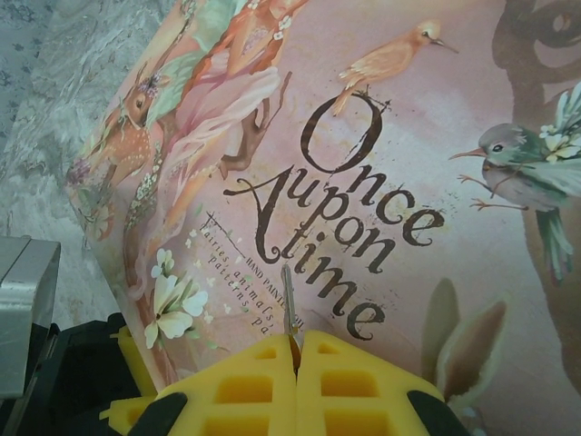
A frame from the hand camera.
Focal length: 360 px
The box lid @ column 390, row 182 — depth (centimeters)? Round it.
9 cm

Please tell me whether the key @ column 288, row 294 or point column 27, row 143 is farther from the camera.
point column 27, row 143

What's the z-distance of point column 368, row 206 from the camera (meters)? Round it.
0.10 m

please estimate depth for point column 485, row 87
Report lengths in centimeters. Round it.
9 cm

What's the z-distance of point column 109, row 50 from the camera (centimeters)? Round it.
41 cm

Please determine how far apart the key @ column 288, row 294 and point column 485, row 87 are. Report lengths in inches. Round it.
3 in

